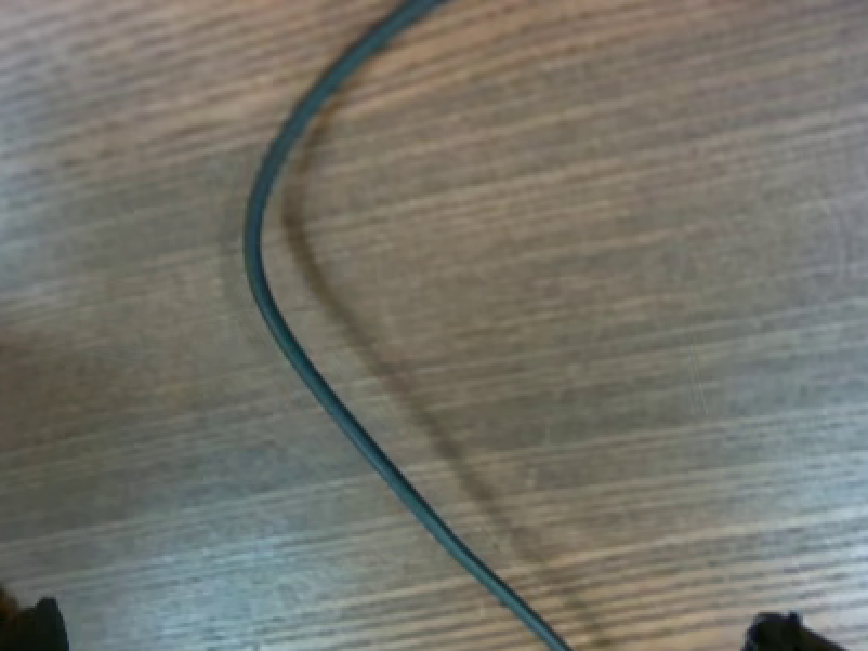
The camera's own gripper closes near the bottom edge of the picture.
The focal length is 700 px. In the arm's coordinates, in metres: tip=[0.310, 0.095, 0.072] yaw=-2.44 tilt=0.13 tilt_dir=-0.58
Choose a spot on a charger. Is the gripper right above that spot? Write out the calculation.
Charger: at (369, 442)
Where the gripper would land: (418, 427)
Error right in the picture ≈ -0.012 m
Error up in the picture ≈ 0.002 m
Picture right, in the arm's axes = (cos(yaw), sin(yaw)) = (cos(-2.44), sin(-2.44)) = (-0.764, -0.645)
Picture up, in the arm's axes = (-sin(yaw), cos(yaw)) = (0.645, -0.764)
Move = error right × picture right + error up × picture up = -0.012 × (-0.764, -0.645) + 0.002 × (0.645, -0.764) = (0.010, 0.006) m
Target = tip + move = (0.310, 0.095) + (0.010, 0.006) = (0.320, 0.101) m
Distance to move = √(0.010² + 0.006²) = 0.012 m
Lined up (within 0.02 m)? 0.012 < 0.02, so yes
